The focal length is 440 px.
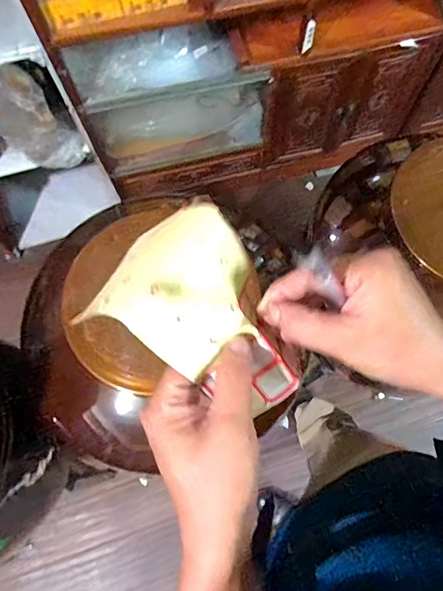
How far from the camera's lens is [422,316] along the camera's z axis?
0.844 feet

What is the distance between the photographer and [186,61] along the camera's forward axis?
107.7 centimetres

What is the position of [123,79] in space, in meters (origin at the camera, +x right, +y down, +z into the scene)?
(-0.228, -0.509, 1.037)

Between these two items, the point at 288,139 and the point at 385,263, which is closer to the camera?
the point at 385,263

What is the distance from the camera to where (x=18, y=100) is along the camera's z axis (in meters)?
0.98

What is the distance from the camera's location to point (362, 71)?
1.17 m

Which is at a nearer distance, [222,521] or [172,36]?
[222,521]

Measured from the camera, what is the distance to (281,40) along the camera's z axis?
1132 millimetres

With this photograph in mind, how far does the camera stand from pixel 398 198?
587 millimetres

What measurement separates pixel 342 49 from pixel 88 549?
152.9 cm

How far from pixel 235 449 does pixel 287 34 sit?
46.48 inches

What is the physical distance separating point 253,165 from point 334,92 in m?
0.35

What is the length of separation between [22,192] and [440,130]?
4.863ft

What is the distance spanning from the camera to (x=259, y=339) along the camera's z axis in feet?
0.95

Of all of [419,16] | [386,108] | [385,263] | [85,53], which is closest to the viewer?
[385,263]

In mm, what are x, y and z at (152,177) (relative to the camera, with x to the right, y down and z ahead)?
(-209, -364, 1358)

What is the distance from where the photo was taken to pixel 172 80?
108.6 cm

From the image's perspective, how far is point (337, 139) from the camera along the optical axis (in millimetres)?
1408

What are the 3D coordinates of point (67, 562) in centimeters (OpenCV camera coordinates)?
(-41.9, 73.5, 126.0)

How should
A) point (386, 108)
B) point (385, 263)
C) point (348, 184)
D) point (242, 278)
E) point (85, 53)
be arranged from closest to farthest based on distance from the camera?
point (385, 263) → point (242, 278) → point (348, 184) → point (85, 53) → point (386, 108)

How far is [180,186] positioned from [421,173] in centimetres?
100.7

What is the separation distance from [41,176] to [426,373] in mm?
1633

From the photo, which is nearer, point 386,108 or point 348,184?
point 348,184
